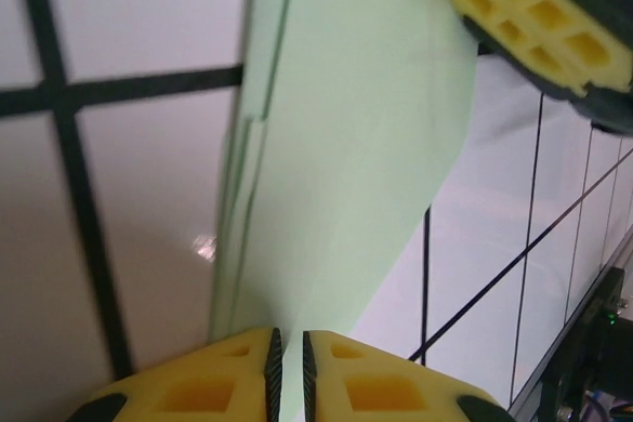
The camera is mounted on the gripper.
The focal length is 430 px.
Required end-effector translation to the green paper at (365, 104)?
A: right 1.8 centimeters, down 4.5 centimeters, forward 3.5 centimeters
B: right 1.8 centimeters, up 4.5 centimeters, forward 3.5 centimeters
B
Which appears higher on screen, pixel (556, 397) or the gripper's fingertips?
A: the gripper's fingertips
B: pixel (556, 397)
A
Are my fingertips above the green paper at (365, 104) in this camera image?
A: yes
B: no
B
